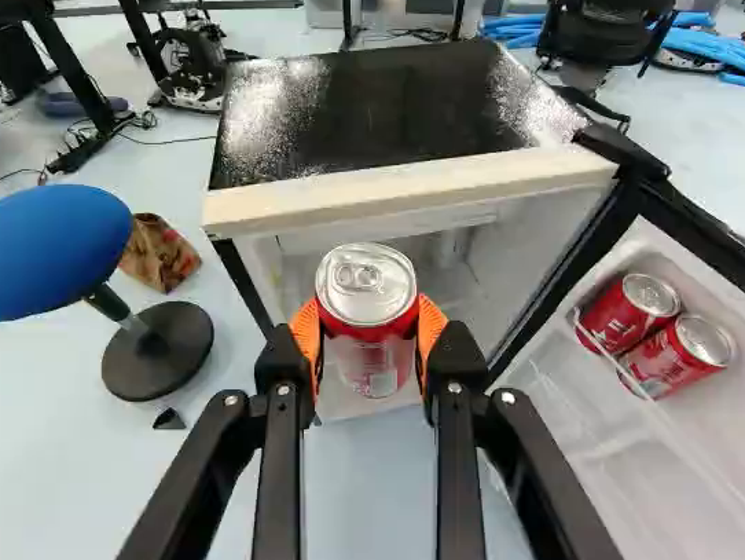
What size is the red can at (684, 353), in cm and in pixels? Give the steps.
Real span ≈ 9.2 cm
Edge pixels: (640, 385), (720, 329)
Apparent span = sqrt((720 - 640)^2 + (385 - 329)^2) = 98 px
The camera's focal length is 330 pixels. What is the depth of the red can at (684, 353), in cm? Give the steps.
Depth = focal length * real span / apparent span = 330 * 9.2 / 98 = 31.0 cm
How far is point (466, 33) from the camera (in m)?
2.615
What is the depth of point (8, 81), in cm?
234.1
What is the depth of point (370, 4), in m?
2.765
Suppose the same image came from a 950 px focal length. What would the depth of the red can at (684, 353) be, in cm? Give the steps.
Depth = focal length * real span / apparent span = 950 * 9.2 / 98 = 89.2 cm
